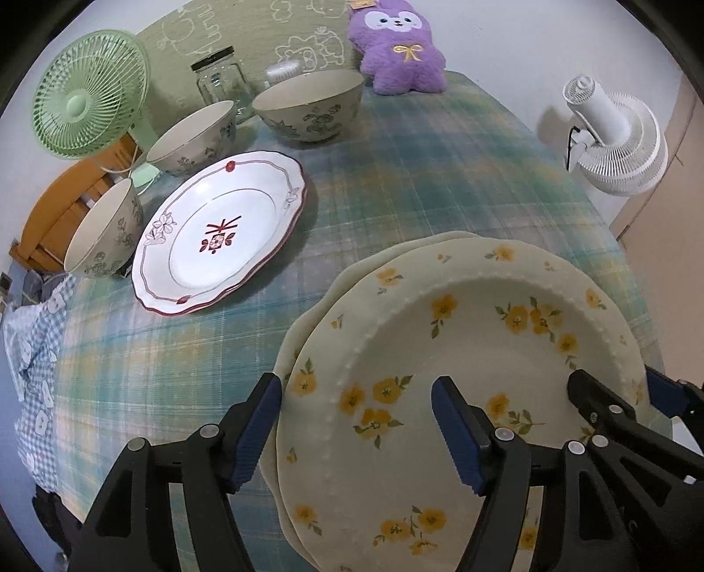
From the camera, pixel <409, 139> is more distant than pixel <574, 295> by 14 centimetres.
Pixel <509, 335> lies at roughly 13 centimetres from the camera.
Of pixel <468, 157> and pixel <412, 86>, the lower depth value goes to pixel <468, 157>.
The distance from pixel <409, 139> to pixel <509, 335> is 23 centimetres.
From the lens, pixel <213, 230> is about 22 centimetres away.
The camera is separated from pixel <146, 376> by 17 centimetres.
